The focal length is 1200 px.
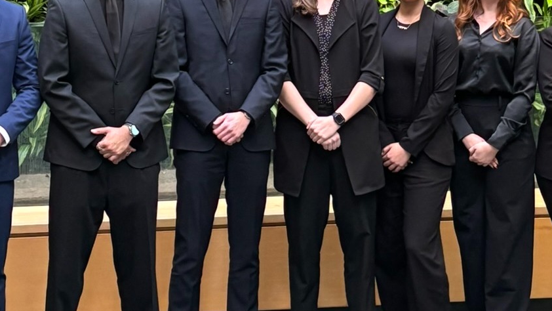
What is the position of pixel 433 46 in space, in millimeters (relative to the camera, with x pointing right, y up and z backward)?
(621, 428, -4754)

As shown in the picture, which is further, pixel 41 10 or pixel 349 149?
pixel 41 10

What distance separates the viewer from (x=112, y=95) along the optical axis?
4.37 meters

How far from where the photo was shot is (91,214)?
4.41 meters

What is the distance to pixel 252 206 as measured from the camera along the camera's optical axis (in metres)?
4.66

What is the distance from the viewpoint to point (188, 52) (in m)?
4.58

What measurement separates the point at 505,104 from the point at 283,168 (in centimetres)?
93

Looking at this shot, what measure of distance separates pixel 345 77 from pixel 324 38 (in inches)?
6.7

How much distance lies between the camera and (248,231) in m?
4.69

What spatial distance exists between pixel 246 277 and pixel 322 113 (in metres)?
0.71

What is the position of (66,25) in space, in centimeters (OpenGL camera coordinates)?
(-76, 47, -435)

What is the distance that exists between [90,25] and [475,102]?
5.19 ft

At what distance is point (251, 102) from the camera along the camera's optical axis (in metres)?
4.52

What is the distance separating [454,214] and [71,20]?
1.78 m

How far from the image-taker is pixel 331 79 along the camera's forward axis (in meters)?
4.68

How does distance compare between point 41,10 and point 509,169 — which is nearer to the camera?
point 509,169

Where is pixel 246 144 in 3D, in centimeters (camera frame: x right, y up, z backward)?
(-11, 4, -459)

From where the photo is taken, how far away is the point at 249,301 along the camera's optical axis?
472 centimetres

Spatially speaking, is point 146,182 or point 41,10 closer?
point 146,182

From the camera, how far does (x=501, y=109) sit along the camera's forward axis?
4.84 metres

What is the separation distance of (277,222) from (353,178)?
0.72m
